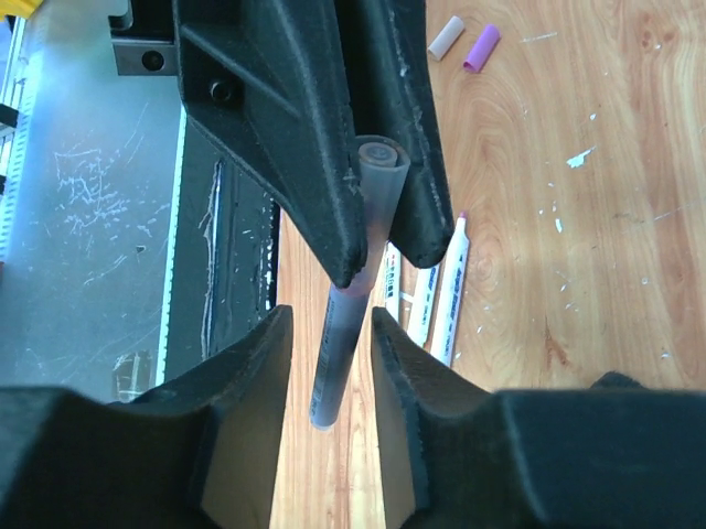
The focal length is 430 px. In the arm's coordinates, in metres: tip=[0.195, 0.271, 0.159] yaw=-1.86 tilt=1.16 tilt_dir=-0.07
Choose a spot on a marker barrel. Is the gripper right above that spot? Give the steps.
Marker barrel: at (351, 314)
Going straight down, the gripper lands at: (440, 340)
Error right in the picture: about 0.020 m, ignoring height (the point only appears left of the landing spot because of the viewpoint)
Error up in the picture: about -0.002 m
Picture right, in the arm's axes = (cos(yaw), sin(yaw)) = (cos(-1.86), sin(-1.86)) = (-0.285, -0.958)
Picture up, in the arm's axes = (-sin(yaw), cos(yaw)) = (0.958, -0.285)
Move = error right * picture right + error up * picture up = 0.020 * (-0.285, -0.958) + (-0.002) * (0.958, -0.285) = (-0.008, -0.019) m
New position = tip + move = (0.195, 0.271) + (-0.008, -0.019) = (0.187, 0.252) m
Length of the move = sqrt((-0.008)^2 + (-0.019)^2) = 0.021 m
Lined up (within 0.02 m)? 0.021 >= 0.02, so no
